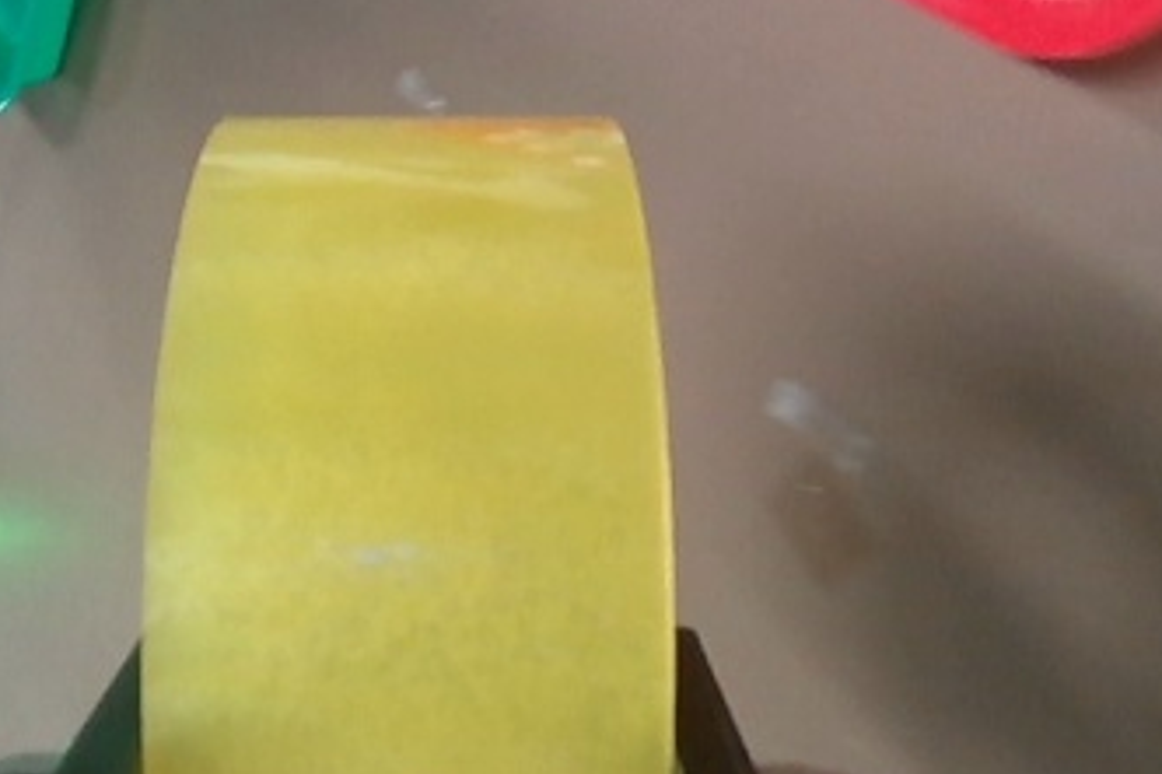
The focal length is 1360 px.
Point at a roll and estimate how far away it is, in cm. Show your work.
Position in the image: (411, 751)
Edge pixels: (145, 572), (670, 572)
Size in the image = 670 - 145 = 525 px
Actual size ≈ 5.1 cm
Depth = focal length * actual size / size in the image = 1360 * 5.1 / 525 = 13.2 cm
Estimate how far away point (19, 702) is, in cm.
76.8
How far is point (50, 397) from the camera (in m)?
0.76
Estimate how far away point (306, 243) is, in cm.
14.8
